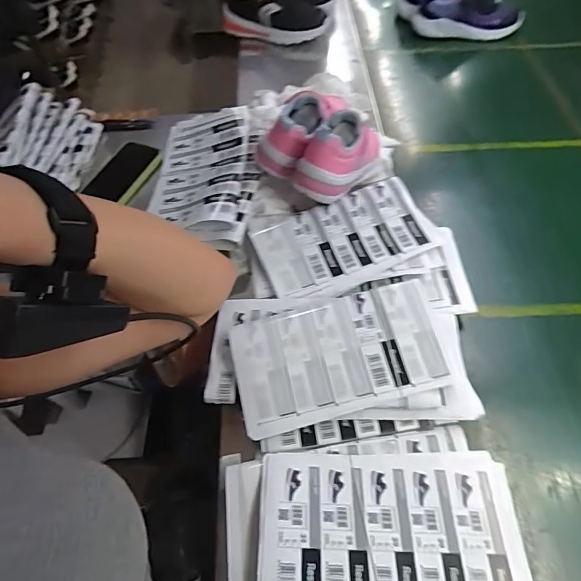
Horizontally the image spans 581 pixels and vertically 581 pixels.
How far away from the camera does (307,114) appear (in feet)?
2.12

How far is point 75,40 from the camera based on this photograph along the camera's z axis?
2.02 meters

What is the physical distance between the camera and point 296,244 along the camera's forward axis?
591 millimetres

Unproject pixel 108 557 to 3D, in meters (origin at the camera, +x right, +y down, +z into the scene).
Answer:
(-0.099, 0.146, 0.233)

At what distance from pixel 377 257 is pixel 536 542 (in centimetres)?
36.1

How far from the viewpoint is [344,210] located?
609 millimetres

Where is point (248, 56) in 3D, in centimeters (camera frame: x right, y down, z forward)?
(-9.8, -55.1, 100.5)

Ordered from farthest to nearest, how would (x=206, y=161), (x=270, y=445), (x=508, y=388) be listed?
(x=206, y=161) → (x=508, y=388) → (x=270, y=445)

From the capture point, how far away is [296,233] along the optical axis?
59.6 cm

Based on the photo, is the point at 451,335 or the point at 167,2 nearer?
the point at 451,335

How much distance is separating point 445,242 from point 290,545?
0.42 metres

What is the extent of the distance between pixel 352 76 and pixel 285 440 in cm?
78.7

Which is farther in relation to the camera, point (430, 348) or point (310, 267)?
point (310, 267)

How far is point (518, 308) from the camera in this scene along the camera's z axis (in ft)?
1.93

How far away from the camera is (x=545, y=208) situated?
2.162 ft

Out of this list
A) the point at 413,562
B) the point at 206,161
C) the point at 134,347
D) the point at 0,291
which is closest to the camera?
the point at 0,291

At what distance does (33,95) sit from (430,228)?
2.127 feet

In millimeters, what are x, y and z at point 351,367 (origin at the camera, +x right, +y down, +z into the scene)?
(68, 86, 478)

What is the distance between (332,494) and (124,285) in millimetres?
292

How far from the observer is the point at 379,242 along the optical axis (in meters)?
0.59

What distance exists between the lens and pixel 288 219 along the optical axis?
2.008ft

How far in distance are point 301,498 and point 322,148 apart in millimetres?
423

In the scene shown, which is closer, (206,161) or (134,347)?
(134,347)
